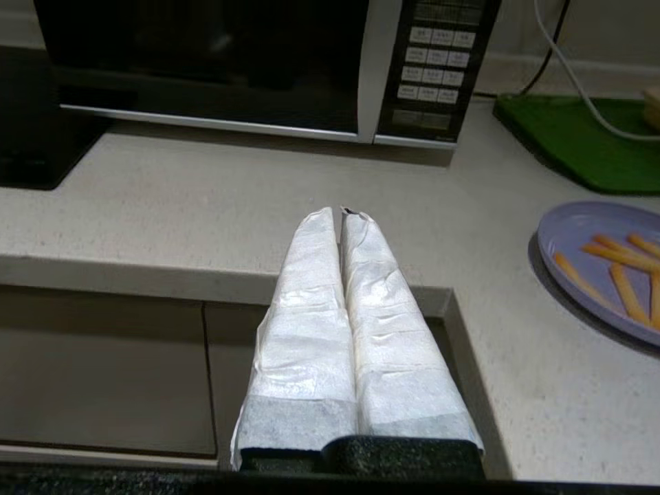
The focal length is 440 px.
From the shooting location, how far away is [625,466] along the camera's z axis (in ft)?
0.933

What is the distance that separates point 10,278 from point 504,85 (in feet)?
2.717

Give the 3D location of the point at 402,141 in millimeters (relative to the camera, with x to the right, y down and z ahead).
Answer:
(83, -122, 521)

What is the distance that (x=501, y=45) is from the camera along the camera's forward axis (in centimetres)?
83.7

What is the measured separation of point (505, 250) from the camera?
0.430 meters

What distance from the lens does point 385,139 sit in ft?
1.700

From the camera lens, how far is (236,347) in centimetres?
43.6

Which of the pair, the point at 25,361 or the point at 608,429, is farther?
the point at 25,361

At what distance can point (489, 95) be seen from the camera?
0.758 meters

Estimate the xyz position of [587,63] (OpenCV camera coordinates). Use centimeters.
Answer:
(48.9, -35.1, 87.9)

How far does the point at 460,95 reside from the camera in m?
0.488

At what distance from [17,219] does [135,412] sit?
265 mm

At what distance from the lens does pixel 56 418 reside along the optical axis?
52.8cm

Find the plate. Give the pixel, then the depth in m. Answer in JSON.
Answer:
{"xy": [636, 275], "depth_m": 0.430}

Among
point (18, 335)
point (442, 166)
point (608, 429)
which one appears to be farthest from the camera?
point (442, 166)

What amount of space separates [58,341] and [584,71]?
0.976 meters

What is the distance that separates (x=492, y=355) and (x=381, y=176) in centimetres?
25.0
